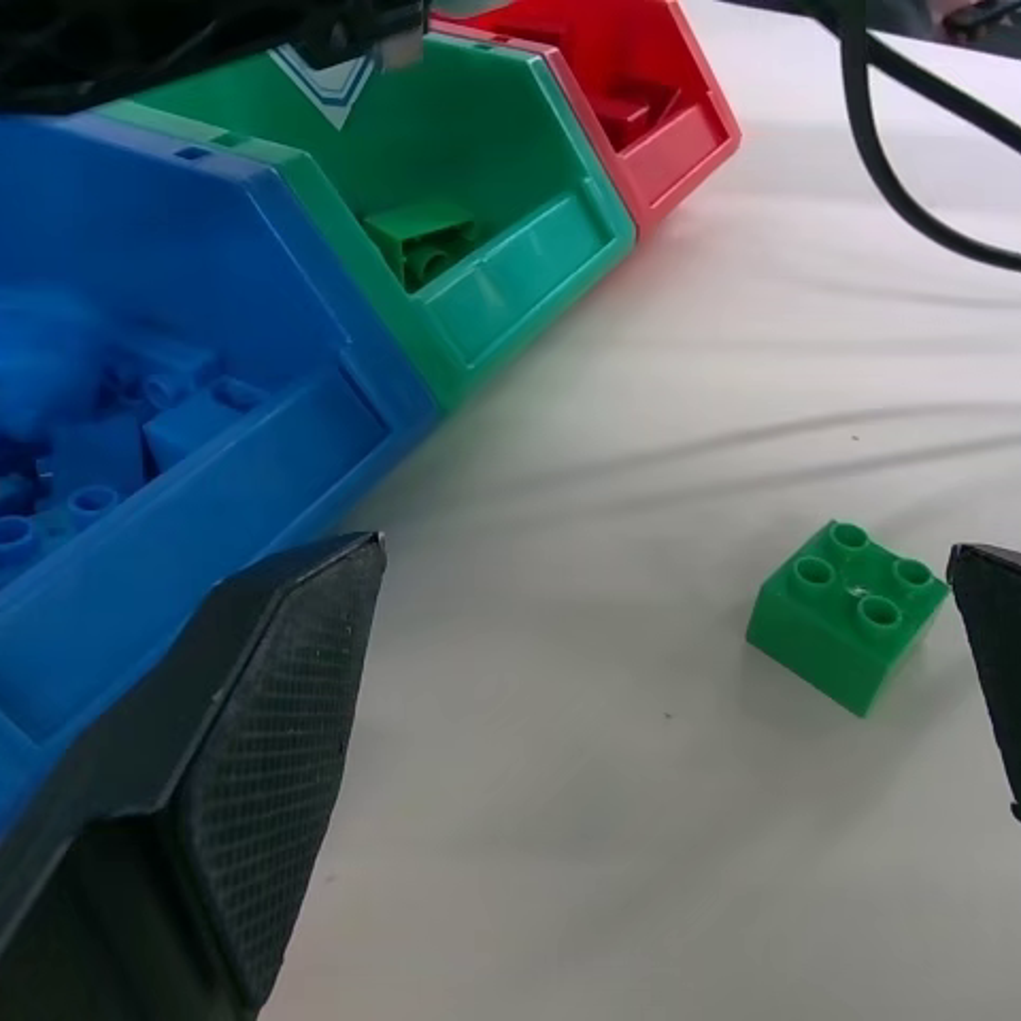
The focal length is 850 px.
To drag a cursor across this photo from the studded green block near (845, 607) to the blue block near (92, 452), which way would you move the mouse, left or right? left
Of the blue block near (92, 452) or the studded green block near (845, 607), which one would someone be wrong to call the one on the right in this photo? the blue block
